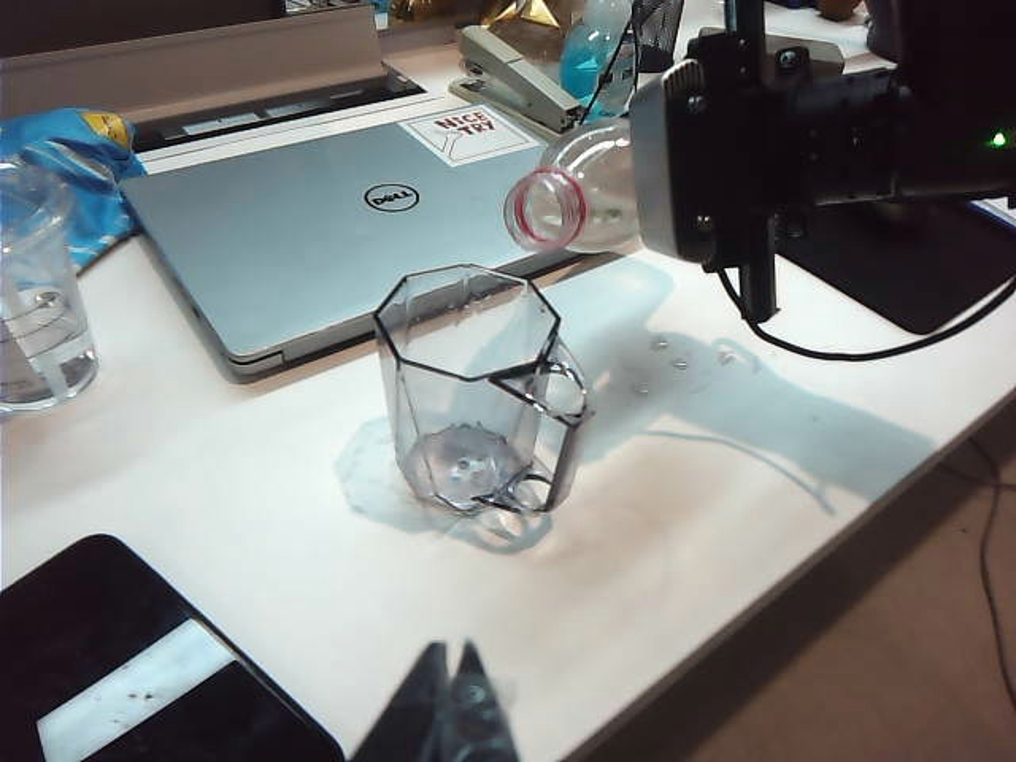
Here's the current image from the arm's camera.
How much jaw opening does the mug at 477,391 require?
(A) 5.4 centimetres (B) 8.7 centimetres
B
